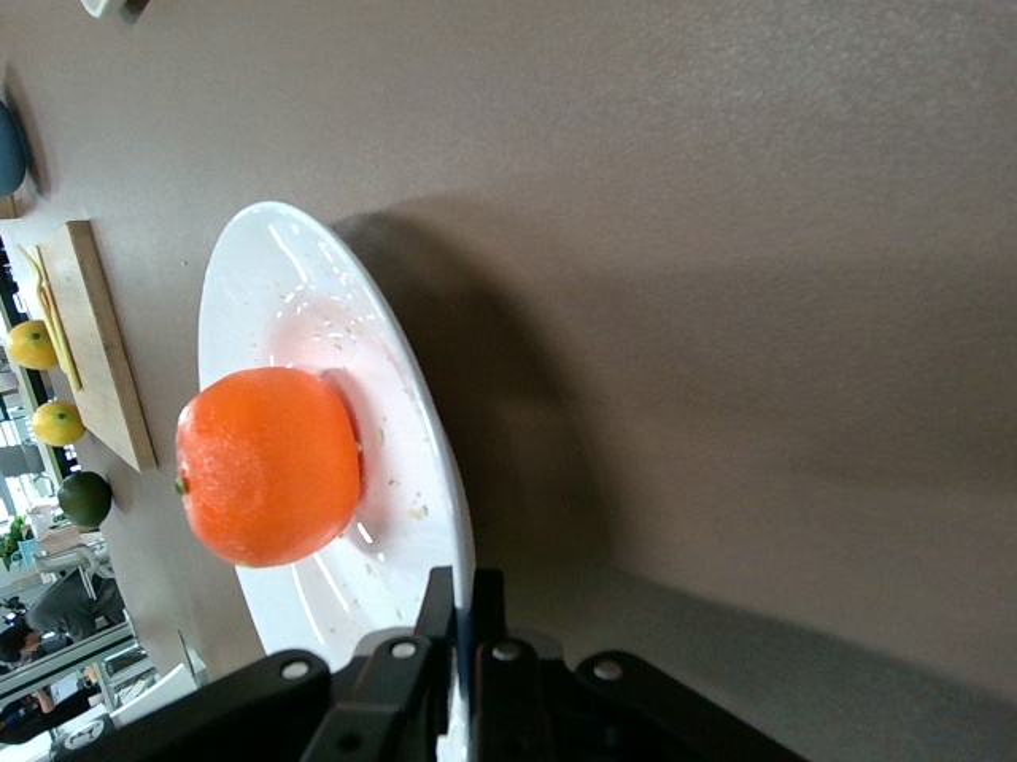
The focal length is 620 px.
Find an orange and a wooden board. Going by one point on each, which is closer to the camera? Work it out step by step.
Orange: pixel (266, 440), depth ≈ 19.8 cm
Wooden board: pixel (107, 396), depth ≈ 60.9 cm
Depths: 19.8 < 60.9
Answer: orange
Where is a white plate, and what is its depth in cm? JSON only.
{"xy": [288, 297], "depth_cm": 21.9}
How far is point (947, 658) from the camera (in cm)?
10.8
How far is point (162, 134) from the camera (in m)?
0.338
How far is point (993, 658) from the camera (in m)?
0.103
